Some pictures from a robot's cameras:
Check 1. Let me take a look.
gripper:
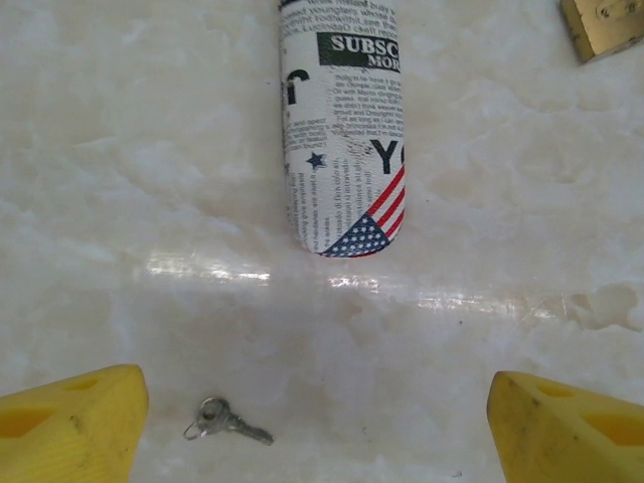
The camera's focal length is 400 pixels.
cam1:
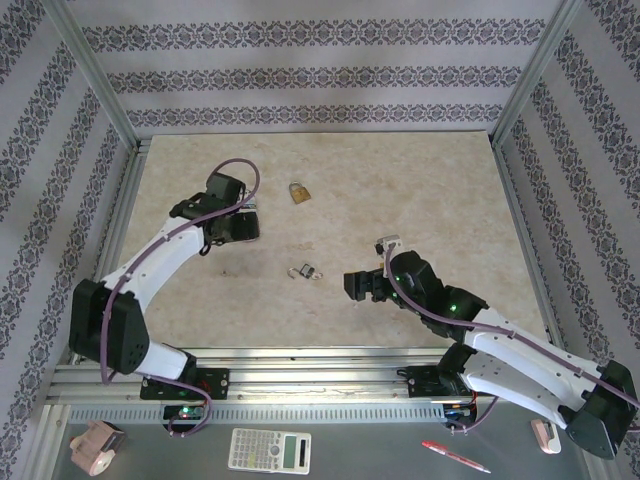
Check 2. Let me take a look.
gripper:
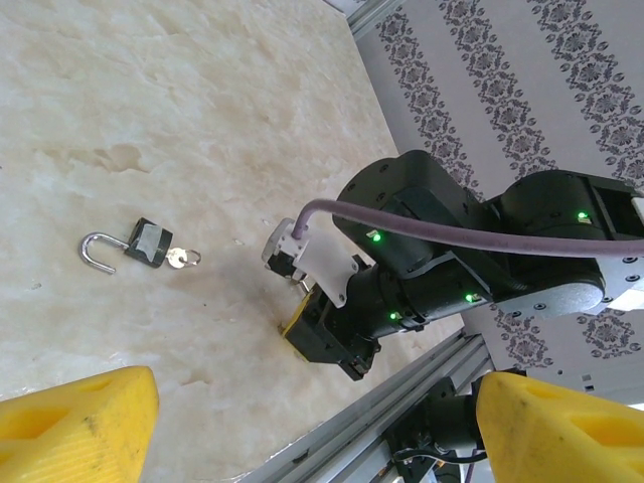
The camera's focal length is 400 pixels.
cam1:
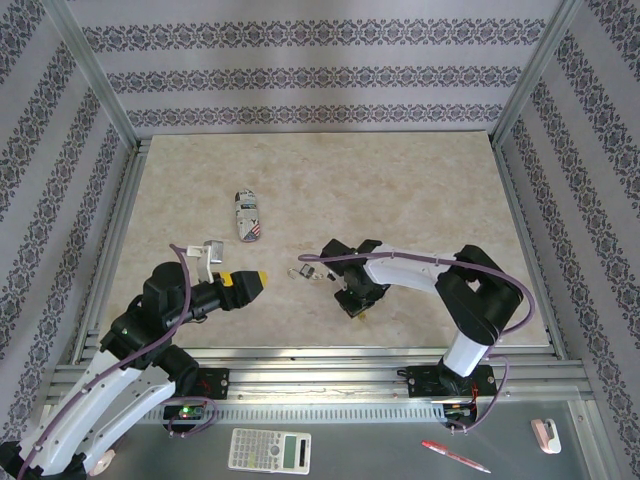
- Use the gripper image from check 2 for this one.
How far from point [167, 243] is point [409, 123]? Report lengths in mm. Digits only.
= 674
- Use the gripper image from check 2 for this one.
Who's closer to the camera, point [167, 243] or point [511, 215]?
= point [511, 215]
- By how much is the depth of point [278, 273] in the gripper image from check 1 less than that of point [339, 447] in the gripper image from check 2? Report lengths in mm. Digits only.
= 182
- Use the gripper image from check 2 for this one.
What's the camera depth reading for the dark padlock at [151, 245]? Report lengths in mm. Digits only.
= 309
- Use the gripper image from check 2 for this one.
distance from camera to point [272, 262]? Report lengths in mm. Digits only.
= 315
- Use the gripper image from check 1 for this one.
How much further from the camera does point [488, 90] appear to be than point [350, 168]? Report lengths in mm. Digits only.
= 42
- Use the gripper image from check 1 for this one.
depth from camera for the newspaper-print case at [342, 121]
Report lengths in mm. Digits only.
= 182
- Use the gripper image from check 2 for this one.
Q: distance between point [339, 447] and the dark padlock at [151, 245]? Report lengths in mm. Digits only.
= 269
